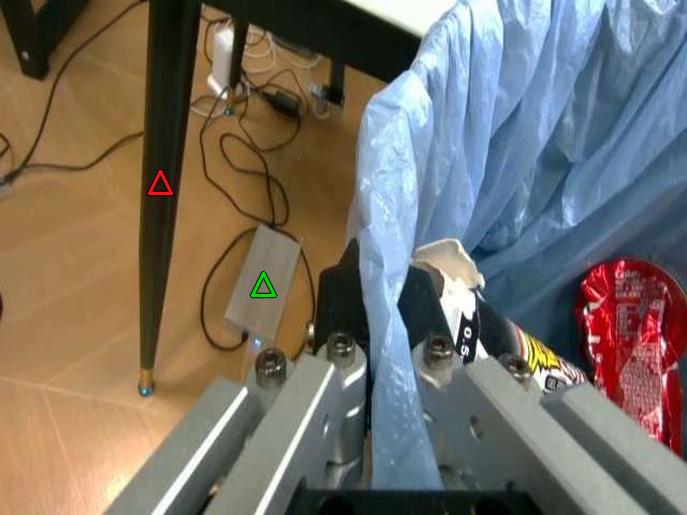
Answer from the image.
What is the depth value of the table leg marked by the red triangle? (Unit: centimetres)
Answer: 42.4 cm
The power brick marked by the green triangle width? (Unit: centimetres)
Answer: 12.9 cm
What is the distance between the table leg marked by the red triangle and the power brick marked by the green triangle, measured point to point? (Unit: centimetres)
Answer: 51.3 cm
